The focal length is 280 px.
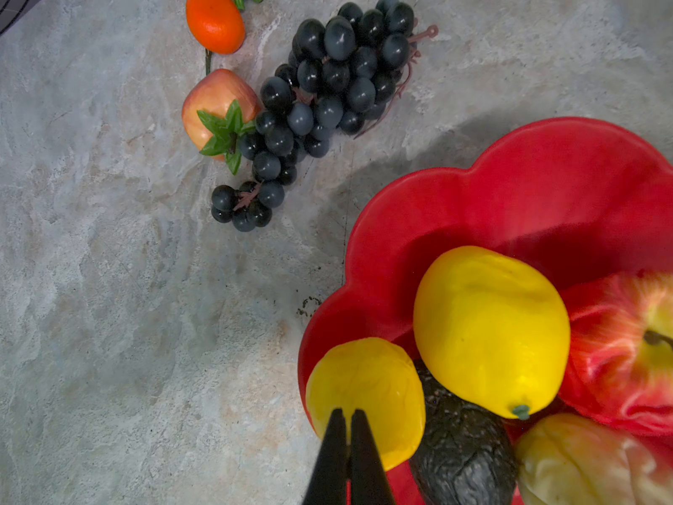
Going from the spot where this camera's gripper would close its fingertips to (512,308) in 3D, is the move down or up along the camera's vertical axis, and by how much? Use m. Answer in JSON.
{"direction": "up", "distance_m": 0.031}

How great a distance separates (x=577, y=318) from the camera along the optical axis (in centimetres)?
12.3

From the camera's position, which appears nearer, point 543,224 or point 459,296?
point 459,296

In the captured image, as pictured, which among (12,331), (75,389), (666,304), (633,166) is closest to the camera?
(666,304)

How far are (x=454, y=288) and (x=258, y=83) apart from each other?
0.225 meters

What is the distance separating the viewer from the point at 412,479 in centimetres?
17.0

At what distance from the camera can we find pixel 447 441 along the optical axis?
136mm

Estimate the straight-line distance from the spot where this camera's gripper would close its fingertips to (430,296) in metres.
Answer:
0.074

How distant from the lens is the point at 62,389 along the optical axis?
273 mm

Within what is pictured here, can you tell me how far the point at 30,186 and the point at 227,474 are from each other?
1.118ft

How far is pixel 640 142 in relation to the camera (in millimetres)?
128

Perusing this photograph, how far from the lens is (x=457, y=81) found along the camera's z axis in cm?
20.3

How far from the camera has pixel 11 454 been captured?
0.927ft

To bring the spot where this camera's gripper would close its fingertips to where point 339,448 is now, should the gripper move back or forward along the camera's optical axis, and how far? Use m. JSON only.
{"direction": "back", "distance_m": 0.020}

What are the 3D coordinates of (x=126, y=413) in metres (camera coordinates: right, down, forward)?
(-0.185, 0.133, 0.252)

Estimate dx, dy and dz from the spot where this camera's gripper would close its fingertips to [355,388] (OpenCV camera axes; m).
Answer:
(0.006, -0.002, 0.019)

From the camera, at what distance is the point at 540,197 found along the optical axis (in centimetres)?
15.8

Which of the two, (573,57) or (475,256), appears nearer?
(475,256)

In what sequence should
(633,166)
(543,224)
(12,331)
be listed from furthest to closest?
1. (12,331)
2. (543,224)
3. (633,166)

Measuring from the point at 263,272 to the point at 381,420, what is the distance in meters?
0.152

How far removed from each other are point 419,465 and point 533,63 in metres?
0.245

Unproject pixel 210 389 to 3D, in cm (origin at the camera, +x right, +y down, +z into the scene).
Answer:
(-10.3, 10.5, 23.2)

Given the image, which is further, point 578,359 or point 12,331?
point 12,331

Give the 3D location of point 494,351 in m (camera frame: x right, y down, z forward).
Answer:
(0.064, 0.038, 0.113)

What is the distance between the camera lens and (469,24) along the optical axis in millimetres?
205

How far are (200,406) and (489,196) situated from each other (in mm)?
258

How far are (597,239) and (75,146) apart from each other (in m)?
0.448
